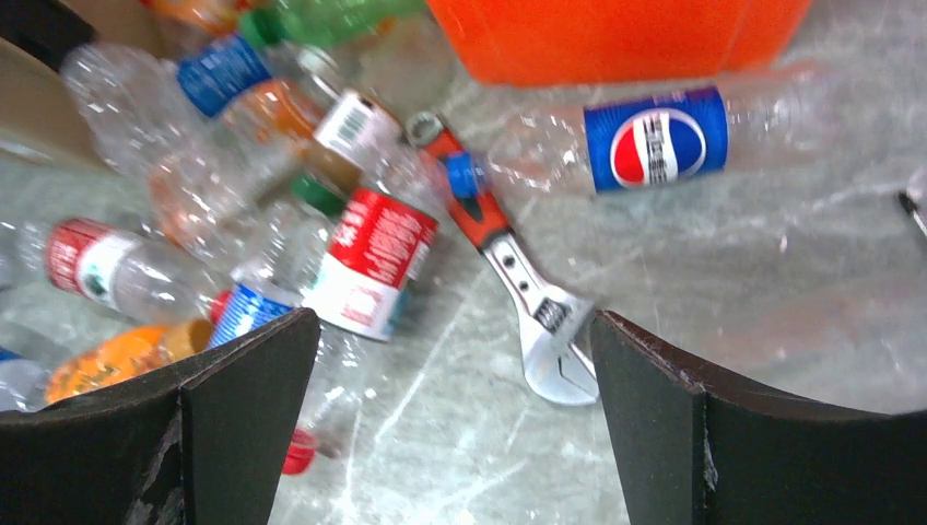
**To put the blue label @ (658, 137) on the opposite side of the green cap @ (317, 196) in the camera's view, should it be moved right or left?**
left

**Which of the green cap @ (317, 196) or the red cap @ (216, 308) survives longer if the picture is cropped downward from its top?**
the red cap

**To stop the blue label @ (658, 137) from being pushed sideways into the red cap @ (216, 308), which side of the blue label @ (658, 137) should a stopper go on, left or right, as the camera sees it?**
left

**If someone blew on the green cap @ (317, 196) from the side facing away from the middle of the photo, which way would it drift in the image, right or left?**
right

